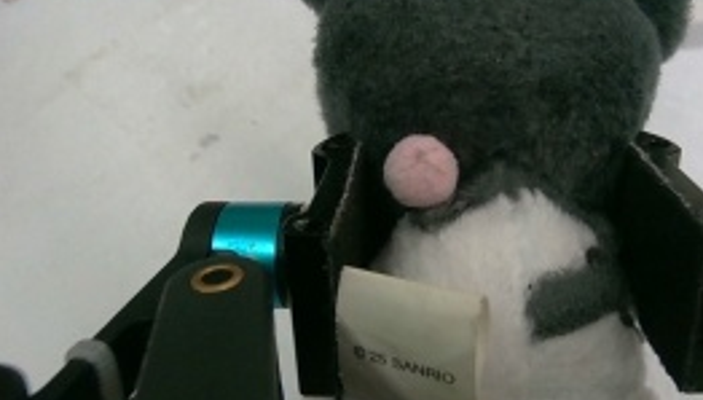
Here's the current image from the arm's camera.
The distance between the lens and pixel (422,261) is 7.5 cm.
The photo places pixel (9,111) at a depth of 30.4 cm.
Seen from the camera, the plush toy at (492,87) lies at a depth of 6.9 cm.
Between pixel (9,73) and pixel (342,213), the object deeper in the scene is pixel (9,73).
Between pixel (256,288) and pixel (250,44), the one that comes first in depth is pixel (256,288).
